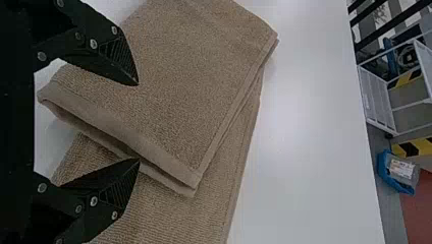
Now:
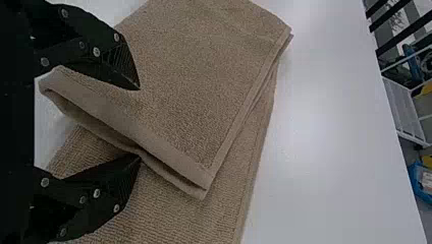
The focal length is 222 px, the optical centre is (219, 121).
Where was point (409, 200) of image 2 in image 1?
[371, 190]
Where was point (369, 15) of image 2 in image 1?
[354, 7]
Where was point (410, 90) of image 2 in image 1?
[386, 83]
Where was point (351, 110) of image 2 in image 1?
[329, 110]
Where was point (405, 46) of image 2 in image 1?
[385, 39]
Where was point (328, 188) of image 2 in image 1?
[305, 181]
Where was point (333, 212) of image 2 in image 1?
[308, 202]
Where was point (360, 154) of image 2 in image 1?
[334, 150]
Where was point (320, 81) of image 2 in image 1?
[303, 83]
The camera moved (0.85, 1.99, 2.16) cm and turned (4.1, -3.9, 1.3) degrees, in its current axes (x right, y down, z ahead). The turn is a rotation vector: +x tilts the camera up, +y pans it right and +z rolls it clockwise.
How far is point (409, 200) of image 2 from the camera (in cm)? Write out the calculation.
In image 1: (371, 190)
Lens distortion: small
Without the rotation = (371, 190) rotated by (-4.1, 3.9, -1.3) degrees = (401, 208)
Shift in x = 401 - 409 = -8 px, too small to triangulate
Depth by eye ~ 29.8 cm
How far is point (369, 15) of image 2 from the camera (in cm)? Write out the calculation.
In image 1: (354, 7)
Lens distortion: small
Without the rotation = (354, 7) rotated by (-4.1, 3.9, -1.3) degrees = (368, 19)
Shift in y = 19 - 15 = 4 px, too small to triangulate
Depth by eye ~ 174.6 cm
